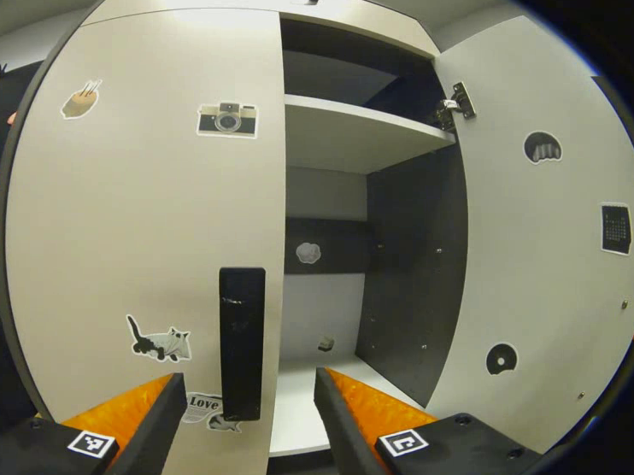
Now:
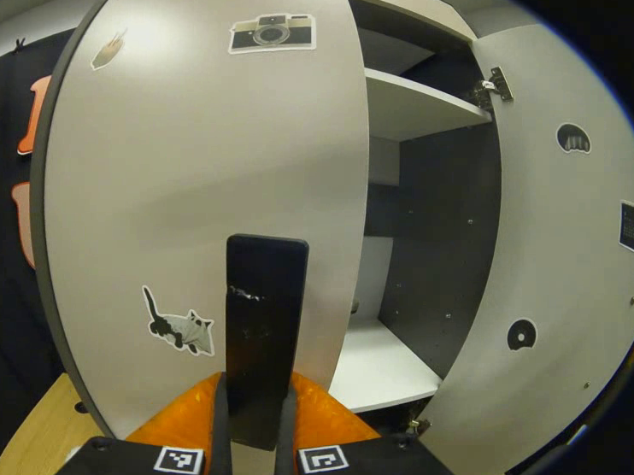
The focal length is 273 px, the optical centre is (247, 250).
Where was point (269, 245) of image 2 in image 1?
[225, 278]
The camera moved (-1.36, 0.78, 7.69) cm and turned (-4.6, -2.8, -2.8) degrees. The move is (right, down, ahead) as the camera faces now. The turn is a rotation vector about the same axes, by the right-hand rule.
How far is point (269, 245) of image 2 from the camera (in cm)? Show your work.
In image 1: (225, 278)
Lens distortion: small
Corrected for the turn = (225, 278) rotated by (4.6, 2.8, 2.8) degrees = (238, 255)
Parallax in x = 238 - 269 = -31 px
Pixels from centre = 238 - 247 = -9 px
Depth = (focal length · move right - pixels from centre · move ahead) / parallax = (273 · (-1.36) - (-9) · 7.69) / (-31) = (-371.28 - (-69.21)) / (-31) = -302.07 / (-31) = 9.7 cm
